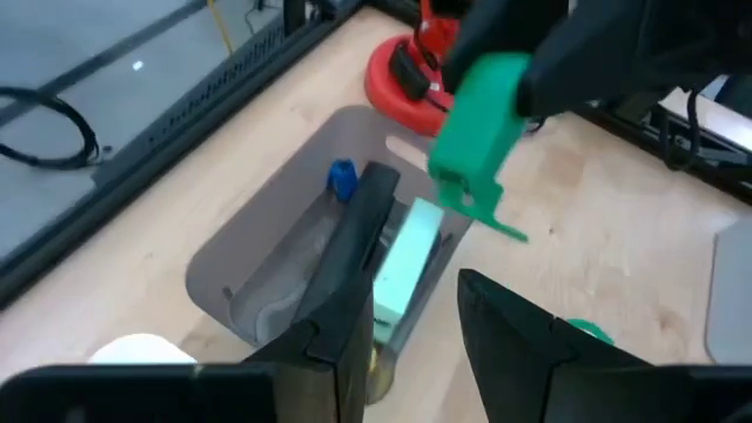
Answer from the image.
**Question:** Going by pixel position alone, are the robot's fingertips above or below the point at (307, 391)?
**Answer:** In the photo, the robot's fingertips are above the point at (307, 391).

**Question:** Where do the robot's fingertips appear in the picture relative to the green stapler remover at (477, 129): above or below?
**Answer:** The robot's fingertips appear below the green stapler remover at (477, 129) in the picture.

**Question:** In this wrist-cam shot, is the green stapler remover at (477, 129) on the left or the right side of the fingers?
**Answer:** I'd say right.

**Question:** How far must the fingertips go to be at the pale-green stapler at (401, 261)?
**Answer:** Estimated at 0.169 meters.

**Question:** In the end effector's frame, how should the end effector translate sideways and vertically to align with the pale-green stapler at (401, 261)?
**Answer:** It's 0.005 meters right and 0.071 meters down in the gripper's frame.

